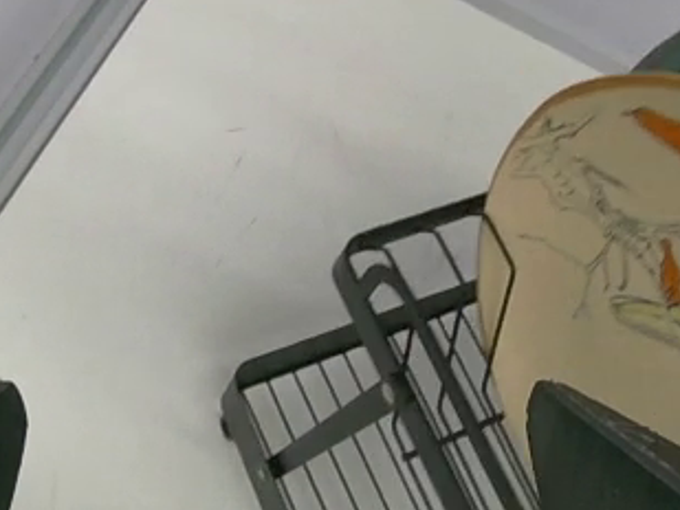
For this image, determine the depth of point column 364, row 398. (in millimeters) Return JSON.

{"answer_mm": 320}

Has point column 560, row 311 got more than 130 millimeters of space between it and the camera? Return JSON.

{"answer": true}

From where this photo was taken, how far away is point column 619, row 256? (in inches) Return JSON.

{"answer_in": 11.4}

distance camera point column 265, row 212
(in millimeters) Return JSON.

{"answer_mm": 598}

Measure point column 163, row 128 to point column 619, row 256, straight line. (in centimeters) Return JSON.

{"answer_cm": 39.3}

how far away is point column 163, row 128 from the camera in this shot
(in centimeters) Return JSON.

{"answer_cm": 60.5}

